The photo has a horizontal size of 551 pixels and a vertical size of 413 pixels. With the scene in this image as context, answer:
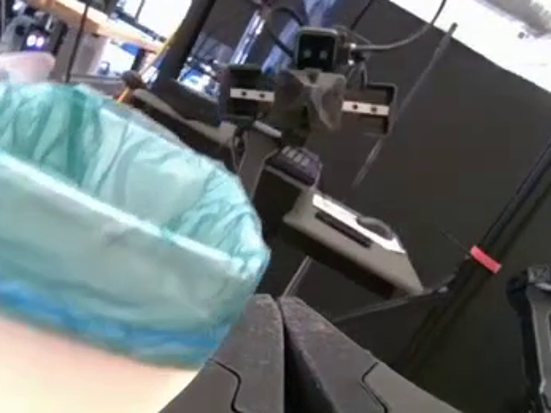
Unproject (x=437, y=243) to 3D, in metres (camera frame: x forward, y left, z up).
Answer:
(2.695, -0.822, -0.194)

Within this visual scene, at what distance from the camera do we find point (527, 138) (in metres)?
2.562

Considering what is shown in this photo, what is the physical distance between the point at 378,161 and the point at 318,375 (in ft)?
8.668

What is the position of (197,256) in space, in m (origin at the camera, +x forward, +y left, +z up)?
(0.267, 0.041, -0.026)

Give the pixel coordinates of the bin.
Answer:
[89, 221]

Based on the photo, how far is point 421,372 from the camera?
91.0cm

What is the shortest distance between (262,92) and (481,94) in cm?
226.1

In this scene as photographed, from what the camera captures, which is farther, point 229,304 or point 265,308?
point 229,304

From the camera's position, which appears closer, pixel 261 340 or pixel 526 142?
pixel 261 340

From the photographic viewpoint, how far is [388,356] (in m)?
0.900

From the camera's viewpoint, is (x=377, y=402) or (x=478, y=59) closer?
(x=377, y=402)

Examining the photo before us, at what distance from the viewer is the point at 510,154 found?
8.476 ft

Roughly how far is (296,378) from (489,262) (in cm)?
82.4

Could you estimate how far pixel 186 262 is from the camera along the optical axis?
0.873 feet

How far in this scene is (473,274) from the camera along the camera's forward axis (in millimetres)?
826

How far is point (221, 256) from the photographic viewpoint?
0.902 feet

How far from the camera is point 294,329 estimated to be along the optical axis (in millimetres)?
87

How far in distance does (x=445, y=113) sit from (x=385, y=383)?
267.9 centimetres
